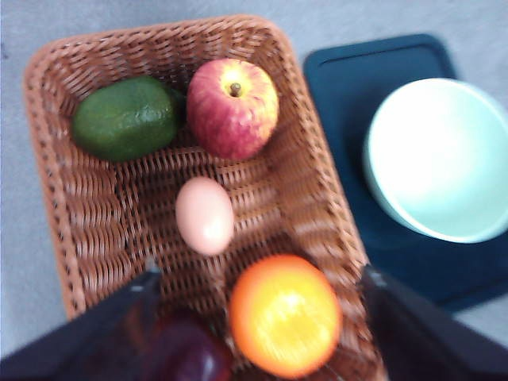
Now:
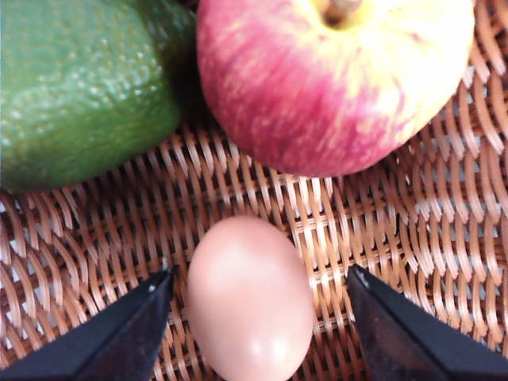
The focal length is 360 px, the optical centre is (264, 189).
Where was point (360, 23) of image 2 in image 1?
[241, 95]
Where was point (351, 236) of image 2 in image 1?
[254, 197]
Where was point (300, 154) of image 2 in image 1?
[223, 134]
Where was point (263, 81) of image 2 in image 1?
[209, 108]
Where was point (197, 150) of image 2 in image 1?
[179, 156]
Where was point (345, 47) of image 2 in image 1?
[234, 99]
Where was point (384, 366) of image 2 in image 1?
on the gripper
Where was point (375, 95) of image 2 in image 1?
[244, 113]
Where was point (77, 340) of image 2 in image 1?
on the gripper
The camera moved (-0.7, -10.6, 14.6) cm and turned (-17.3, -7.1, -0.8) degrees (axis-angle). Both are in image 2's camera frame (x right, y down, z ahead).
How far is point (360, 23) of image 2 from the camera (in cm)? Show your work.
Same point in image 1: (241, 95)
Lens distortion: small
Corrected for the turn = (241, 95) rotated by (17.3, 7.1, 0.8) degrees = (288, -36)
Disparity in x = 288 − 360 = -72 px
Pixels from centre = 288 − 264 = 24 px
Depth = (focal length × move right − pixels from centre × move ahead) ÷ disparity = (360 × (-0.7) − 24 × 14.6) ÷ (-72) = (-252 − 350.4) ÷ (-72) = -602.4 ÷ (-72) = 8.4 cm
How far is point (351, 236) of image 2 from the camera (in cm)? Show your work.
Same point in image 1: (254, 197)
Lens distortion: small
Corrected for the turn = (254, 197) rotated by (17.3, 7.1, 0.8) degrees = (300, 85)
Disparity in y = 85 − 236 = -151 px
Pixels from centre = 85 − 189 = -104 px
Depth = (focal length × move down − pixels from centre × move ahead) ÷ disparity = (360 × (-10.6) − (-104) × 14.6) ÷ (-151) = (-3816 − (-1518.4)) ÷ (-151) = -2297.6 ÷ (-151) = 15.2 cm
